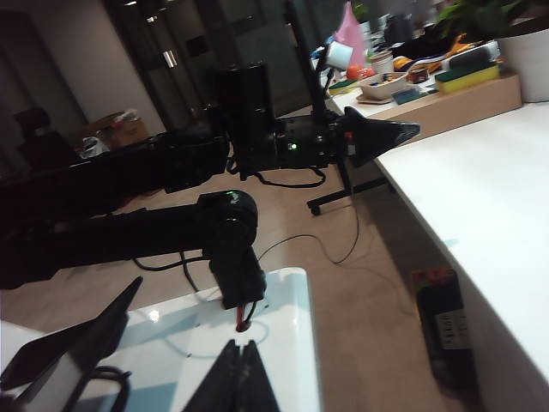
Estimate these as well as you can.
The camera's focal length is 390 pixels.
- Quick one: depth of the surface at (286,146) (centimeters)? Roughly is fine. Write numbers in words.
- Forty-two centimetres.
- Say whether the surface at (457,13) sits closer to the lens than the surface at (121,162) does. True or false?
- False.
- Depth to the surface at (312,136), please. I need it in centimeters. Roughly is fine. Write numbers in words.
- Forty-one centimetres.
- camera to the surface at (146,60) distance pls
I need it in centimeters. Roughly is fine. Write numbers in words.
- Four hundred sixty-eight centimetres.
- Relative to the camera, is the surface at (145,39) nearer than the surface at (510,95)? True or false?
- False.
